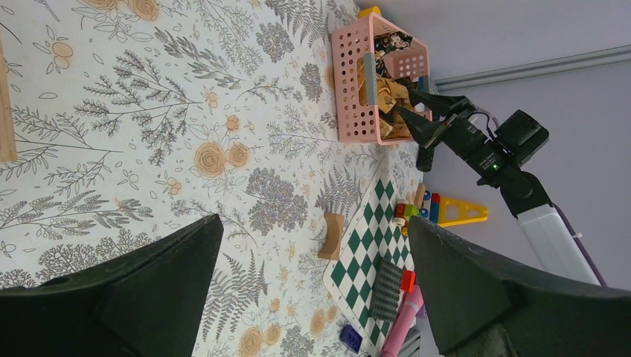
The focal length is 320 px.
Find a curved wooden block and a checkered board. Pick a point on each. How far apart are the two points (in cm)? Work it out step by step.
Curved wooden block: pixel (330, 253), depth ~ 52.4 cm
Checkered board: pixel (373, 242), depth ~ 68.1 cm
Difference across the image ~ 10.0 cm
Depth difference = 68.1 - 52.4 = 15.7 cm
Straight-line distance = sqrt(difference across the image**2 + depth difference**2) = sqrt(10.0**2 + 15.7**2) = 18.6 cm
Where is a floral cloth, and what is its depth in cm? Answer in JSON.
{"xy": [172, 91], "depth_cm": 32.2}
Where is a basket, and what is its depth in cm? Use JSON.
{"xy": [406, 62], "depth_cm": 73.7}
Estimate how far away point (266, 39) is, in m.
0.428
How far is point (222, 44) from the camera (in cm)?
37.1
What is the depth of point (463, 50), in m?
0.789
